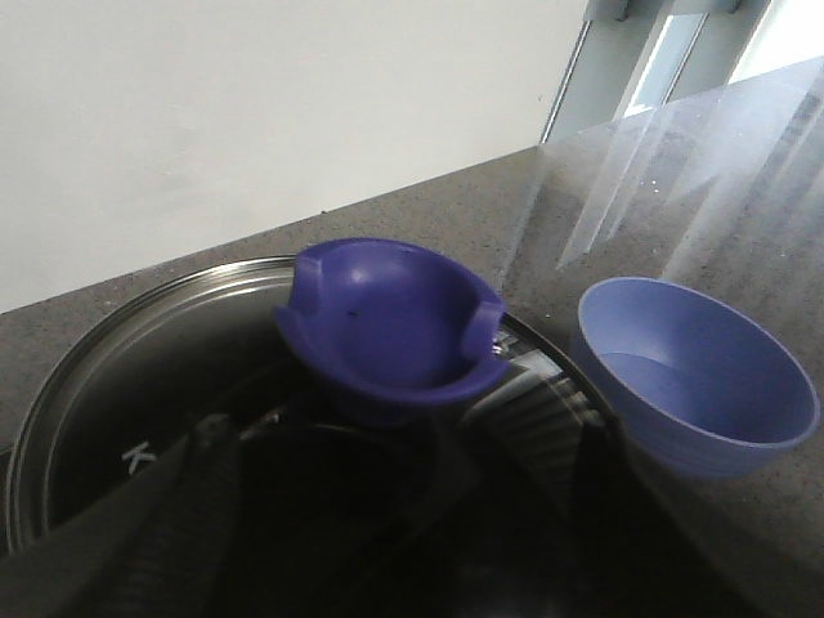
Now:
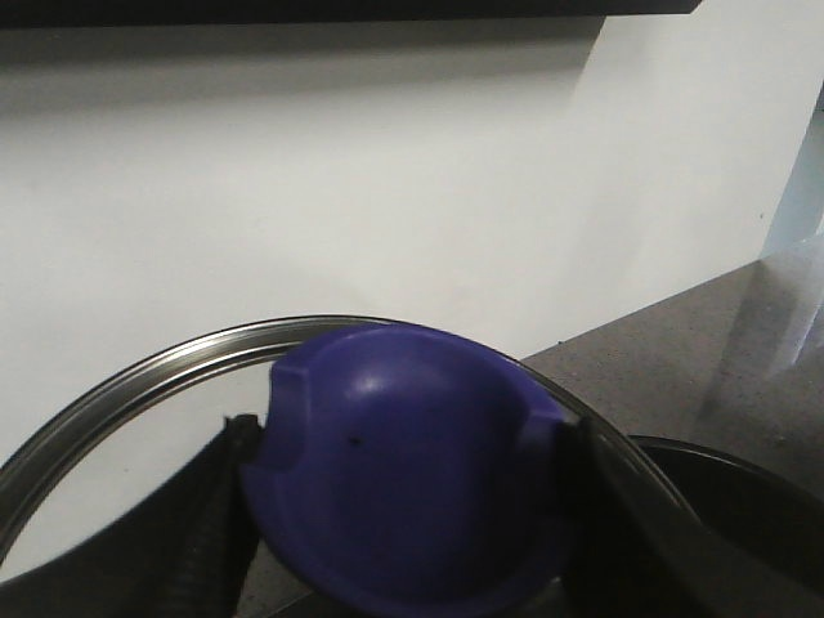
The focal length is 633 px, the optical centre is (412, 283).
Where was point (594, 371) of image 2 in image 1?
hidden
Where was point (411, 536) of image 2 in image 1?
moved
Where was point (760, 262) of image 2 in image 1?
[538, 148]
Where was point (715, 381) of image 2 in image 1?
[474, 254]
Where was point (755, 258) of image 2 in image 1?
[533, 142]
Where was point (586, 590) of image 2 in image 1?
on the gripper
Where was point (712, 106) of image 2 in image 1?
out of view
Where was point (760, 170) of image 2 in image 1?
[539, 46]
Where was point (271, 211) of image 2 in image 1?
out of view
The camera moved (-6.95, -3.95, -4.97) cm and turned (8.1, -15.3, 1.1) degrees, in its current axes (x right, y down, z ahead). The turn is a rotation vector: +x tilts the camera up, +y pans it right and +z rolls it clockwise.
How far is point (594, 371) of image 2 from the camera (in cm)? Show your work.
Same point in image 1: hidden, so can't triangulate
Estimated depth ≈ 56.6 cm
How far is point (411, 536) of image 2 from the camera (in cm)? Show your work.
Same point in image 1: it moved, so can't triangulate
Estimated depth ≈ 11.0 cm
